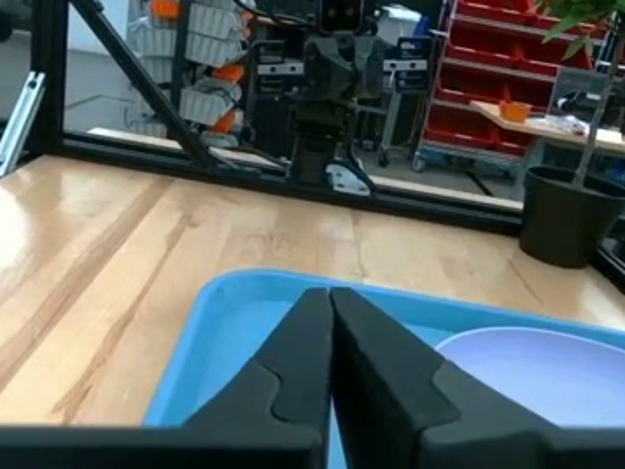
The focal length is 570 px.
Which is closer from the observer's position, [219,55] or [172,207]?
[172,207]

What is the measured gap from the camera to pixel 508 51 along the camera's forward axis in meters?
3.60

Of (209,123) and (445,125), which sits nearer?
(209,123)

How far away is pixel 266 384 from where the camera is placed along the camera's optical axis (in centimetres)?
6.8

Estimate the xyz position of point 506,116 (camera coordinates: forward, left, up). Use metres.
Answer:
(2.344, -0.782, 0.481)

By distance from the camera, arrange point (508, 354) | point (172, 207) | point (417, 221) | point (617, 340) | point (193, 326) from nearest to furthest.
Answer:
point (193, 326), point (508, 354), point (617, 340), point (172, 207), point (417, 221)

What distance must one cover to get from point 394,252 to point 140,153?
1.155 feet

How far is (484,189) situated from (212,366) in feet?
10.97

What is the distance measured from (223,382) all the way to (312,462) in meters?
0.33

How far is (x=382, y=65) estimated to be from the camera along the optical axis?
557 millimetres

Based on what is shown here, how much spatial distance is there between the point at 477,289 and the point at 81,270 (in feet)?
1.21

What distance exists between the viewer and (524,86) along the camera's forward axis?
11.873 feet

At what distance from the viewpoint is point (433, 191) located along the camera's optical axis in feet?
2.63

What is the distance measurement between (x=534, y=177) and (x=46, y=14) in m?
0.60

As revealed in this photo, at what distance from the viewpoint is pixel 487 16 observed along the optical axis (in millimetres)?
3544

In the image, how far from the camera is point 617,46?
0.60 metres

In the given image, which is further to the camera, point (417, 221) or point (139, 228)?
point (417, 221)

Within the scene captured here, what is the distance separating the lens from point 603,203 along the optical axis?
24.75 inches

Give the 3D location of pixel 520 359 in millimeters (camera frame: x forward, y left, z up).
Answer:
(416, -146, -88)

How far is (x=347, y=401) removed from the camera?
0.288 feet

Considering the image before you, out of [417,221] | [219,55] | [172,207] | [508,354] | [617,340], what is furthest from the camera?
[219,55]

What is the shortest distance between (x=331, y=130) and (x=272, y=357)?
2.162ft

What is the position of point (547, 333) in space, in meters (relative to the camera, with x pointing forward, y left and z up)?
(0.424, -0.168, -0.071)
